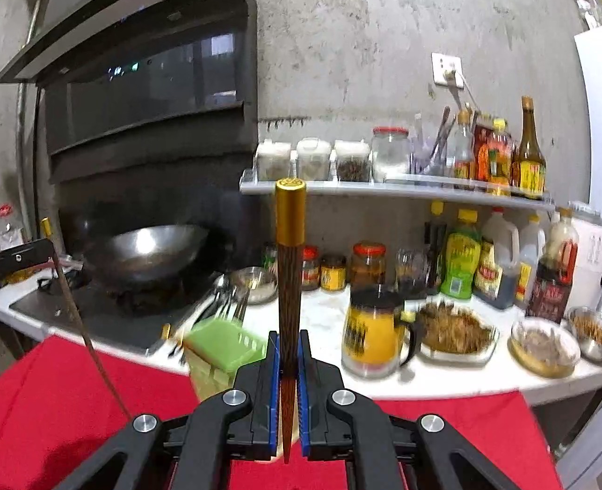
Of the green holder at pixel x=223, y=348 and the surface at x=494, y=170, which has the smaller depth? green holder at pixel x=223, y=348
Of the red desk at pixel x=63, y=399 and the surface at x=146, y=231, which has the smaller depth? red desk at pixel x=63, y=399
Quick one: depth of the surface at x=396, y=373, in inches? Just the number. 17.5
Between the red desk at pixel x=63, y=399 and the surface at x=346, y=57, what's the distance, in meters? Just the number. 0.980
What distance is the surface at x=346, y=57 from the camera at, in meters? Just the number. 0.643
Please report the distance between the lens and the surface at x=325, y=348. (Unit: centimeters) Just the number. 52.6
